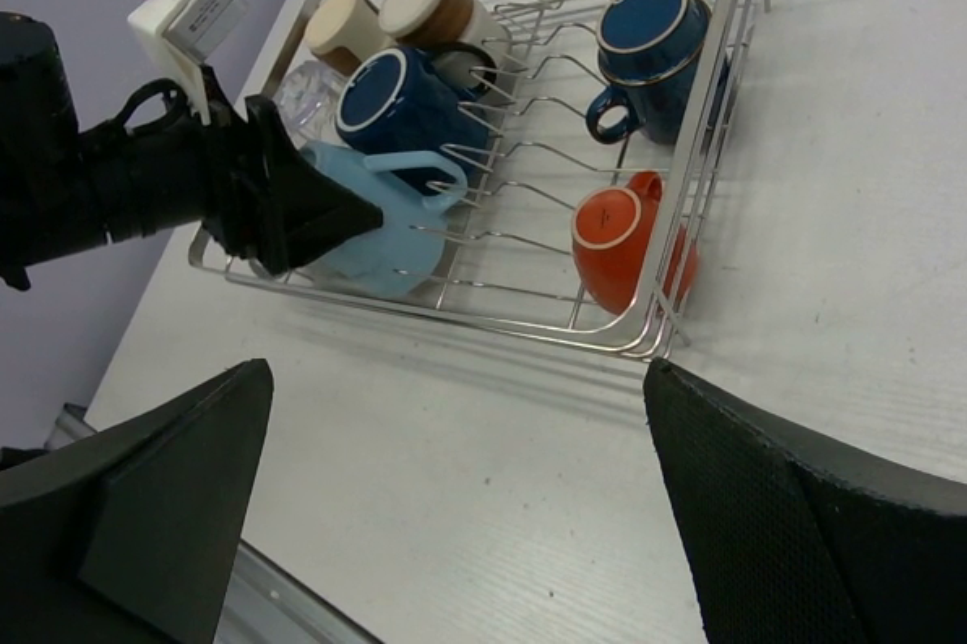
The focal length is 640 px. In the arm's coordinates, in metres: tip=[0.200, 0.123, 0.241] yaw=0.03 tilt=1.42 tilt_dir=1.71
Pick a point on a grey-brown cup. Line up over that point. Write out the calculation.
Grey-brown cup: pixel (434, 12)
Going straight down, the gripper lands at: (744, 484)
Gap right in the image ~ -0.118 m
Gap up in the image ~ 0.324 m
Image right, in the arm's axes = (cos(yaw), sin(yaw)) = (cos(0.03), sin(0.03)) = (1.000, 0.030)
Image up, in the arm's axes = (-sin(yaw), cos(yaw)) = (-0.030, 1.000)
Move = gap right * image right + gap up * image up = -0.118 * (1.000, 0.030) + 0.324 * (-0.030, 1.000) = (-0.128, 0.320) m
Target = tip + move = (0.200, 0.123) + (-0.128, 0.320) = (0.072, 0.443) m
Distance to move = sqrt((-0.128)**2 + 0.320**2) = 0.345 m
Lined up to begin with (within 0.02 m)? 0.345 >= 0.02, so no
